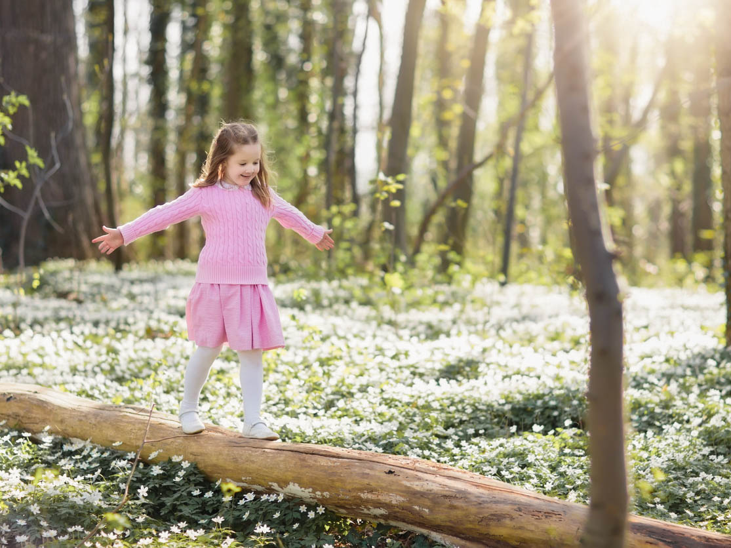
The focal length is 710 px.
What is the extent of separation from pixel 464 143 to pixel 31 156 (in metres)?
10.1

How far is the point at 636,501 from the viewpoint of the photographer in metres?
4.14

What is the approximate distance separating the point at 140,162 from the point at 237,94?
65.5ft

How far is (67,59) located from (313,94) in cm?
910

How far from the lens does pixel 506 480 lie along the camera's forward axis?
4303mm

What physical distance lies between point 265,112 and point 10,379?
866 inches

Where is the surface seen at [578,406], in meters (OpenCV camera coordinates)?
(1.70, 1.06, 5.67)

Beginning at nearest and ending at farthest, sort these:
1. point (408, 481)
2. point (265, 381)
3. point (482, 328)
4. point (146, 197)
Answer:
point (408, 481) < point (265, 381) < point (482, 328) < point (146, 197)

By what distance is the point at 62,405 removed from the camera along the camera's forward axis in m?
4.84

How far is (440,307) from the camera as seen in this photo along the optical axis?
10.9m

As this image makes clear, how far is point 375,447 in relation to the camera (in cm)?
469

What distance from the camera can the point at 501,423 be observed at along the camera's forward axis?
552 cm

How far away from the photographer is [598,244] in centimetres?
246

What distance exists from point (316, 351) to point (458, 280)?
20.8 feet

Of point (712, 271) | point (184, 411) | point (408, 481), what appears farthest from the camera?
point (712, 271)

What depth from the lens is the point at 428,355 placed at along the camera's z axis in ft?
23.4

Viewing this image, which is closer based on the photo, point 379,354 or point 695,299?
point 379,354

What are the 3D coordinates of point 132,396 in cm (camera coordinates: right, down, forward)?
(-188, 99, 569)

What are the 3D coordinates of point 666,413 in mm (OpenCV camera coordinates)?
(2370, 1097, 5584)

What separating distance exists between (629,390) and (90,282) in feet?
29.3

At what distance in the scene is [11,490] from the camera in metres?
3.79

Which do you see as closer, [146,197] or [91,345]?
[91,345]

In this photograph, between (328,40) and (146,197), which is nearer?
(328,40)
